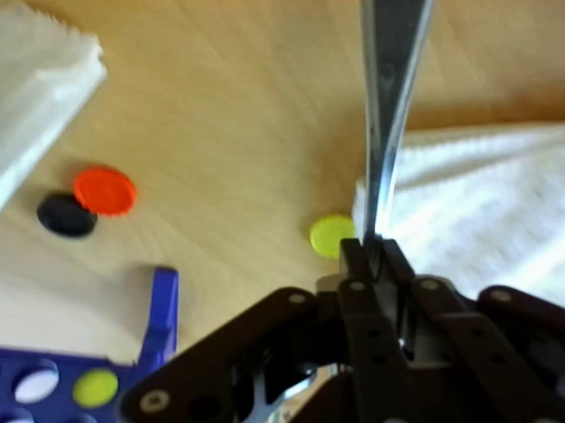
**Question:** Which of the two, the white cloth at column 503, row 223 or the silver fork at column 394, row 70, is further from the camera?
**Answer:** The white cloth, it's more distant.

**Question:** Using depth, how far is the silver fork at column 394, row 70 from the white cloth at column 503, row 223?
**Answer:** approx 13.4 cm

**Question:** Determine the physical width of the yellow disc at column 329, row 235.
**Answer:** It's about 2.7 cm across.

